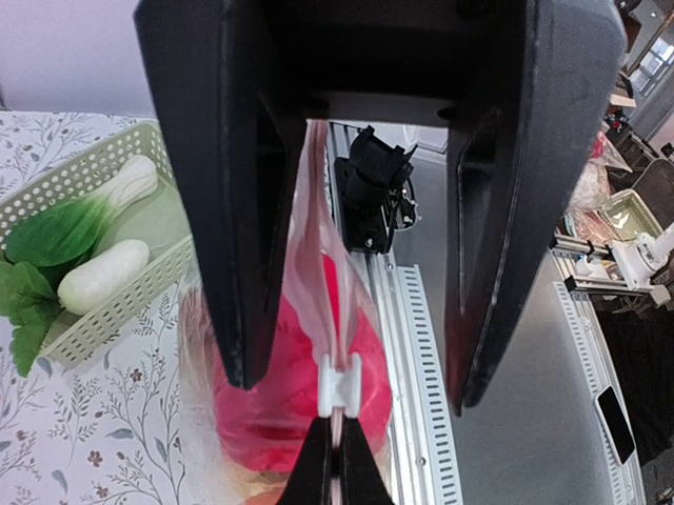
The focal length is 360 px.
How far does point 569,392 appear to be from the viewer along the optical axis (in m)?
0.486

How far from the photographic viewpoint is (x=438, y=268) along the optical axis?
1.813 ft

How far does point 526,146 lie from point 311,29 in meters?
0.050

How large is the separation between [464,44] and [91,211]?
0.428m

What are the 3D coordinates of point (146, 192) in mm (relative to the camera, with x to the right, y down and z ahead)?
(-253, -75, 439)

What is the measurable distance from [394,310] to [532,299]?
29.7 centimetres

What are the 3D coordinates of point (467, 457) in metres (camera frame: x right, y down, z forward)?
(0.170, 0.267, 0.383)

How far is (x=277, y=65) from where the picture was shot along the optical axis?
0.244 ft

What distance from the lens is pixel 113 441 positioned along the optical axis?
0.282 meters

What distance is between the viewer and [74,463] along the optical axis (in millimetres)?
252

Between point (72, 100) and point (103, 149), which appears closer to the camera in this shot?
point (103, 149)

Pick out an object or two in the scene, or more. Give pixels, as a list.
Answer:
- thin clear-whitish zipper strip (338,367)

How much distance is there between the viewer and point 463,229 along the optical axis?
8.2 centimetres

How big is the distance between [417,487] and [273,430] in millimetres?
355

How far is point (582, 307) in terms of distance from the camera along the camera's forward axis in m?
0.624

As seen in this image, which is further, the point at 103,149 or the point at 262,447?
the point at 103,149

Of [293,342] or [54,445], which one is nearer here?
[293,342]

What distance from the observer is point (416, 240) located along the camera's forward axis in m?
0.575
